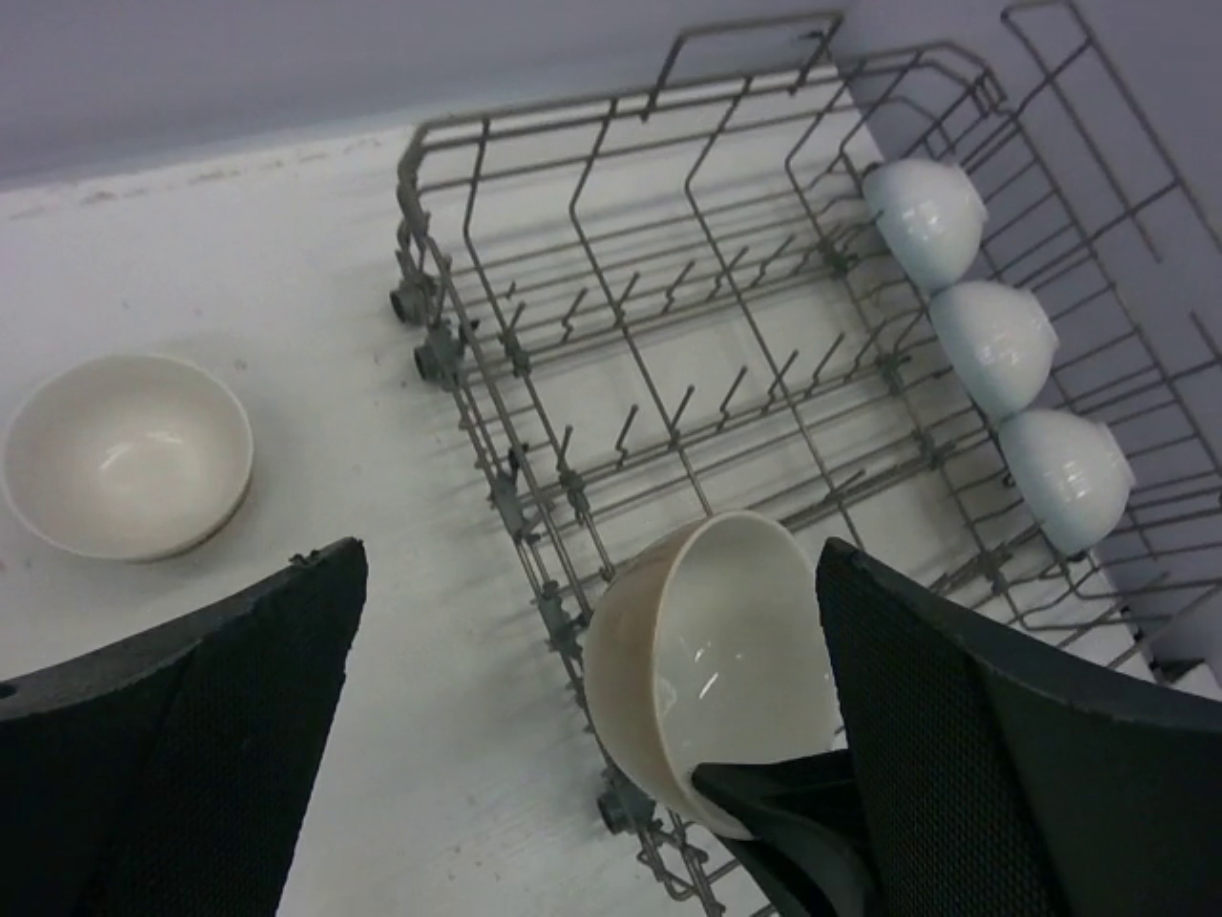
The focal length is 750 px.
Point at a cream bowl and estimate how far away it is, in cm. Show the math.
Location: (999, 339)
Endpoints: (970, 282), (1030, 403)
Span in the image = sqrt((1030 - 970)**2 + (403 - 282)**2) = 135 px
Actual span ~ 10.6 cm
Distance from the camera = focal length * actual span / span in the image = 750 * 10.6 / 135 = 58.9 cm
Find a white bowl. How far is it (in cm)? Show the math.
Location: (128, 453)
Endpoints: (116, 558), (139, 356)
Span in the image = sqrt((139 - 116)**2 + (558 - 356)**2) = 203 px
Actual span ~ 11.0 cm
Distance from the camera = focal length * actual span / span in the image = 750 * 11.0 / 203 = 40.6 cm
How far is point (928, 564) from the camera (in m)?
0.62
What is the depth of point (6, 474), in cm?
36.2
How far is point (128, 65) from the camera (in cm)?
45.4
